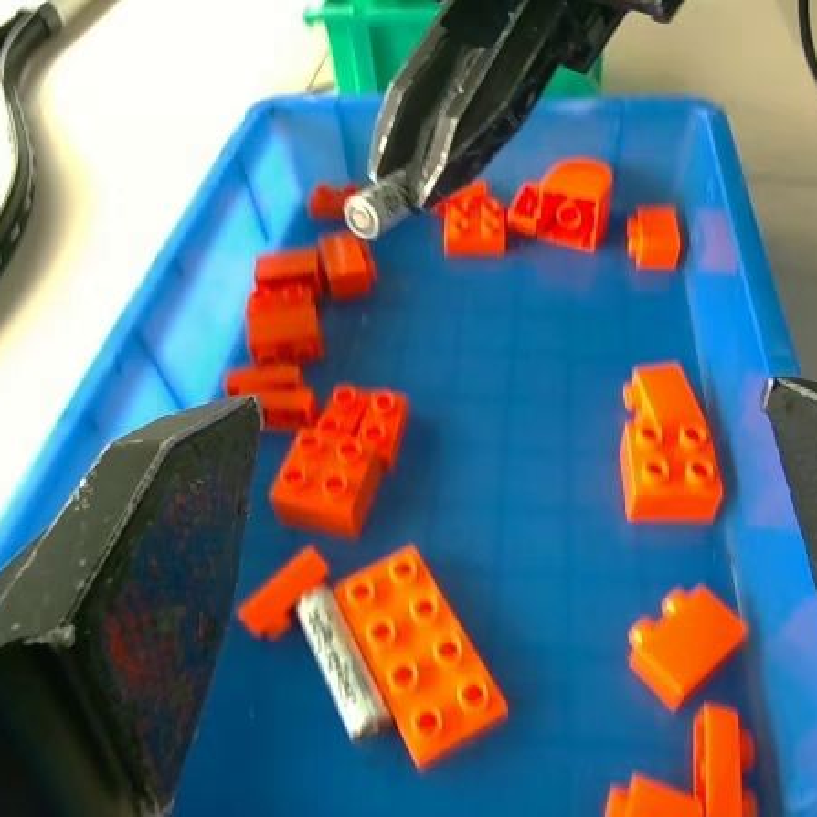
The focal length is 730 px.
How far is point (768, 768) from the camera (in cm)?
19.4
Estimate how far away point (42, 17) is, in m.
0.567
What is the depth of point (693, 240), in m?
0.328
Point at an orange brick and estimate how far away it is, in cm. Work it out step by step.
Location: (423, 644)
Opposite edges: (366, 567), (465, 741)
Size in pixels = √((465 - 366)² + (741 - 567)²) = 200 px
Real size ≈ 6.2 cm
Depth = focal length · real size / size in pixels = 730 · 6.2 / 200 = 22.6 cm
